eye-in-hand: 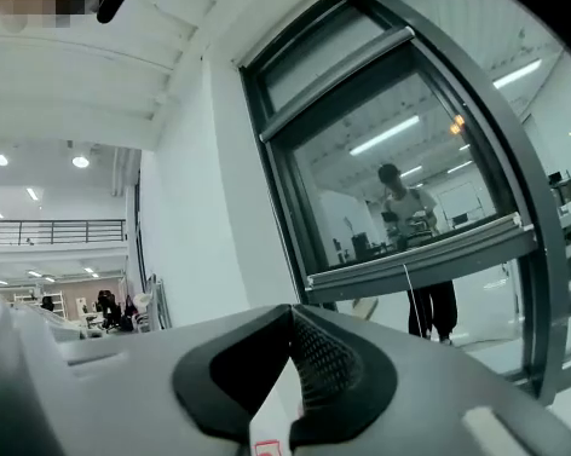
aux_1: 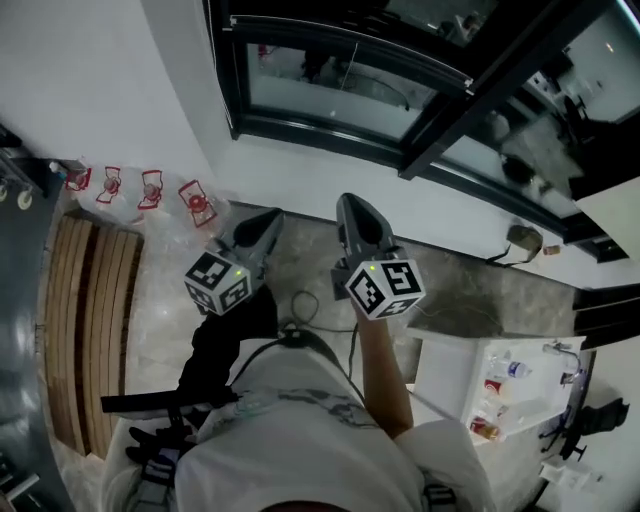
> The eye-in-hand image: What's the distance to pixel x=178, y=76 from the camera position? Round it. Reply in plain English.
Somewhere near 38 inches.
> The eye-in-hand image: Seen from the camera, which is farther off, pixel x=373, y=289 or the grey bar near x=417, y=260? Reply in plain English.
I think pixel x=373, y=289.
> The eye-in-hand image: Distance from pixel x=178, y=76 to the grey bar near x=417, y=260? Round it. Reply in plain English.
It comes to 68 inches.
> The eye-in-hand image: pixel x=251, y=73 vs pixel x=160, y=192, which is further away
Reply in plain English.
The farther one is pixel x=160, y=192.
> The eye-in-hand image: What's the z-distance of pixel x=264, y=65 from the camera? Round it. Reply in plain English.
The depth is 38 inches.
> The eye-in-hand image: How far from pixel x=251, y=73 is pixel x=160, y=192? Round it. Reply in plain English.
roughly 44 inches
